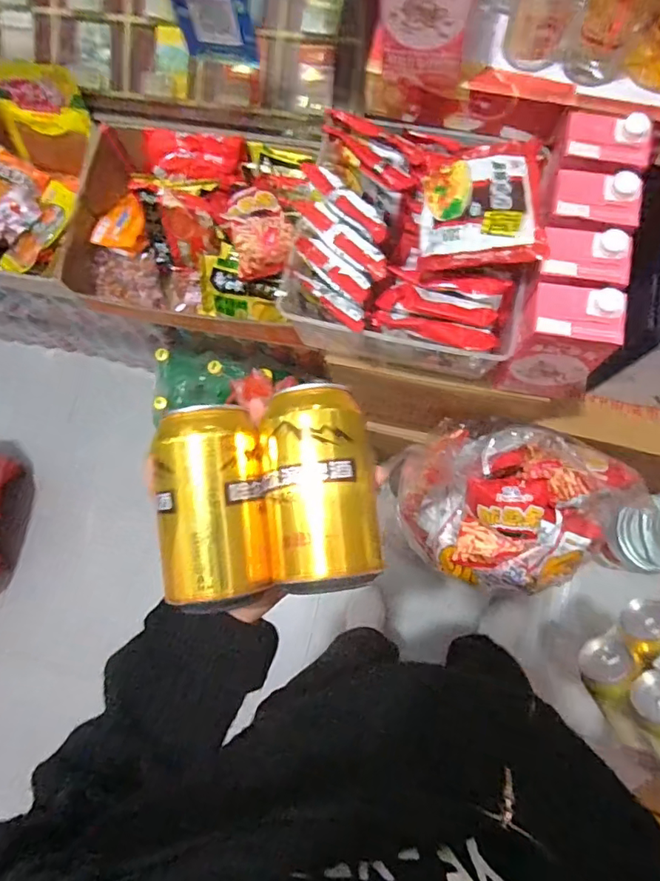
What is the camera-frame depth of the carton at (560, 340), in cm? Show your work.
Edges: (497, 387), (625, 294)
Actual size parallel to the image plane ≈ 19.1 cm
Apparent size = √((625 − 497)² + (387 − 294)²) = 158 px
Focal length ≈ 520 px
Distance from the camera = focal length × actual size / apparent size = 520 × 19.1 / 158 = 62.9 cm
